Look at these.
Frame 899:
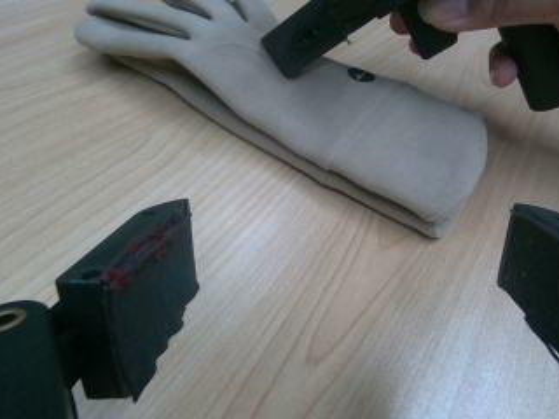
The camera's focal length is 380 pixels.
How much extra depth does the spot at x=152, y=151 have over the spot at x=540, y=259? Around 12.0 cm deeper.
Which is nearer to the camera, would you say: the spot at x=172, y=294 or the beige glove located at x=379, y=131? Pretty sure it's the spot at x=172, y=294.
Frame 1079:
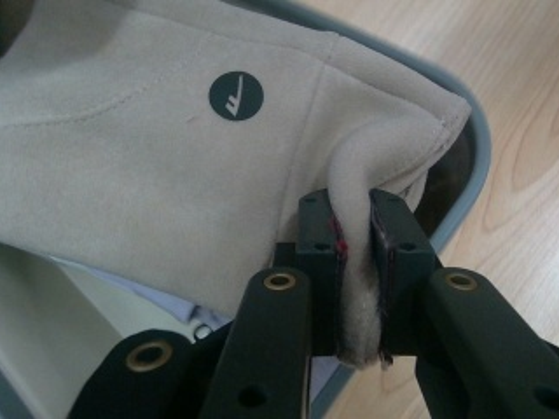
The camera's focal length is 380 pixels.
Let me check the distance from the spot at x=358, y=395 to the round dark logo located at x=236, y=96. Estimated: 15.3 cm.
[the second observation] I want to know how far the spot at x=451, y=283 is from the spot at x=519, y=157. My estimate is 16.9 cm.
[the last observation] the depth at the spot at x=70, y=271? Looks like 25.7 cm.
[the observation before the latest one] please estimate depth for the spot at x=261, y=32 Roughly 21.2 cm.
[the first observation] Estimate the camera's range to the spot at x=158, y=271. Roughly 7.9 cm from the viewpoint.
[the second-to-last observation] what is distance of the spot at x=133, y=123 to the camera Maybe 21.1 cm.
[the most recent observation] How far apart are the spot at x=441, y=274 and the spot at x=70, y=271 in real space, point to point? My estimate is 25.1 cm.
